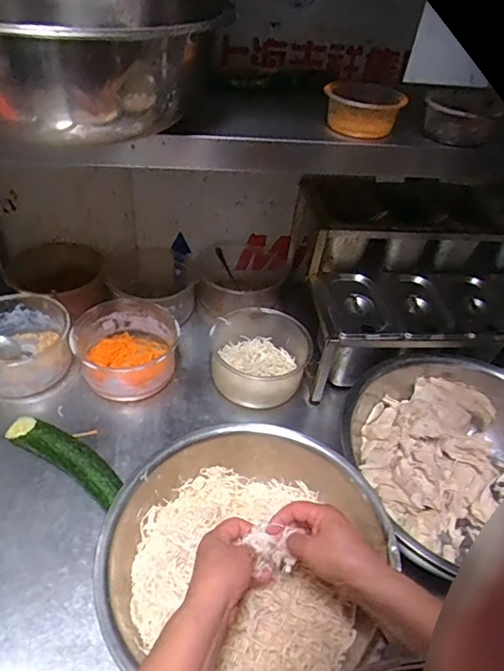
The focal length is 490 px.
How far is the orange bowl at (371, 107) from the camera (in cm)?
62.1
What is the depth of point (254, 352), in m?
0.836
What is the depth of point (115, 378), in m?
0.807
